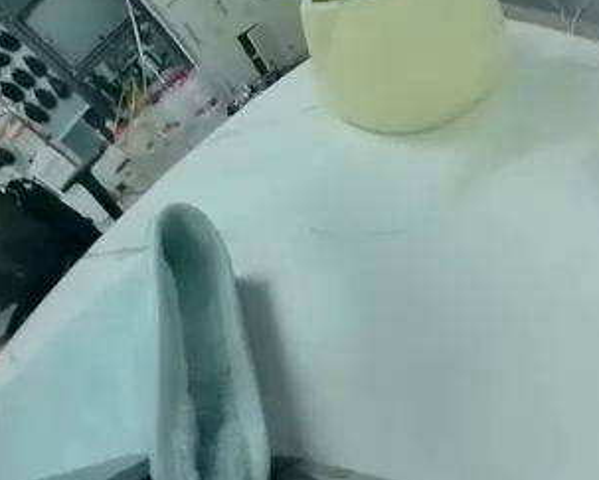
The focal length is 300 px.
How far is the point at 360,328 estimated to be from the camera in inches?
4.56

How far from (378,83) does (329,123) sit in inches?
2.25

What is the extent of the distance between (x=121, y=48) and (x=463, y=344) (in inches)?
127.24

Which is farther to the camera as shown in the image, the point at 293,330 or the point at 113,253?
the point at 113,253

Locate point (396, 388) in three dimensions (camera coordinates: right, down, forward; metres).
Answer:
(0.035, 0.049, 0.096)

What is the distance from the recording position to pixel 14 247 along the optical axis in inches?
28.39

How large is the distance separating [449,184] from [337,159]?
6.9 cm

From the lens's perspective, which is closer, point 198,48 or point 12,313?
point 12,313

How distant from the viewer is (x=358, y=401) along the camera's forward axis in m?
0.10

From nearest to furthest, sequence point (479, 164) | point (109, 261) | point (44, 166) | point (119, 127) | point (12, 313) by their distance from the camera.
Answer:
point (479, 164) < point (109, 261) < point (12, 313) < point (44, 166) < point (119, 127)

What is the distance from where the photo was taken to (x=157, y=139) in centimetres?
232.3

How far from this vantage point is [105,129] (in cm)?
252.8

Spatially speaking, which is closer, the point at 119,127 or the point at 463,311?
the point at 463,311

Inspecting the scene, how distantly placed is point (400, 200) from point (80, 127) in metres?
3.33

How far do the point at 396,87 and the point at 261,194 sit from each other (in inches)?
3.92

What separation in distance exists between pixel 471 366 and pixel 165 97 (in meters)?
2.59

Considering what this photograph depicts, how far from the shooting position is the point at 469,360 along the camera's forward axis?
93 mm

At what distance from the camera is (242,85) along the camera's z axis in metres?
2.32

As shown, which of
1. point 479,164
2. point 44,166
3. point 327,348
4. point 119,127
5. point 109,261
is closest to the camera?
point 327,348

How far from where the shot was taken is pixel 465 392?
0.09 meters

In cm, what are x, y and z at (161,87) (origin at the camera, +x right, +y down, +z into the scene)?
(-110.7, -137.4, 237.0)

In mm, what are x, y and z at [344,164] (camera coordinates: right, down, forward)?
(27, -44, 183)

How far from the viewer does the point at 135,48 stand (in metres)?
2.32
